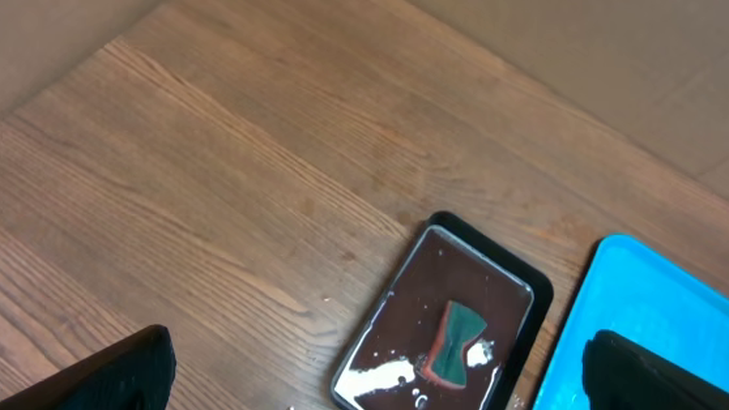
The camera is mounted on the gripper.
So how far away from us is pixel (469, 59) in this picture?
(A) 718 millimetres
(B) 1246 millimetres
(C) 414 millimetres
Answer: A
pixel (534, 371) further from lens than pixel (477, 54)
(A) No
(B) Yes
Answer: A
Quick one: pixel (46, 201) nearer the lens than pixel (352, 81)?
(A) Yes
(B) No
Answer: A
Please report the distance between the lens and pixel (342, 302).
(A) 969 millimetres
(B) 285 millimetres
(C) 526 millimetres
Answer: C
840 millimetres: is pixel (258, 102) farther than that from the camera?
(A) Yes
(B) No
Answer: B
